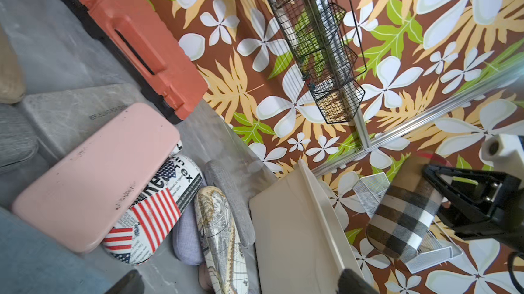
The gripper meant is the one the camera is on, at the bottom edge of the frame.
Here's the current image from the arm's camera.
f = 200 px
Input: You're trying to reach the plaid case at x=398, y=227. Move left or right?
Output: Right.
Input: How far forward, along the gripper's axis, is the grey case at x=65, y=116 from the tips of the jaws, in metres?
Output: Roughly 0.152 m.
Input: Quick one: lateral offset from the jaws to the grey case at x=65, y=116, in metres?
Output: Left by 0.182 m.
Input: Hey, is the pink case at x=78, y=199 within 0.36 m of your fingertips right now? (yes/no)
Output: Yes.
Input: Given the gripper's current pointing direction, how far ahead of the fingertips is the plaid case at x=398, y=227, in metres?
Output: Roughly 0.149 m.
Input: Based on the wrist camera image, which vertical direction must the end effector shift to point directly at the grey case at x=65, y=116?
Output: Up.
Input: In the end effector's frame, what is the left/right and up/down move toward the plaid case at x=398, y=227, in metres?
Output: Right by 0.214 m, down by 0.105 m.
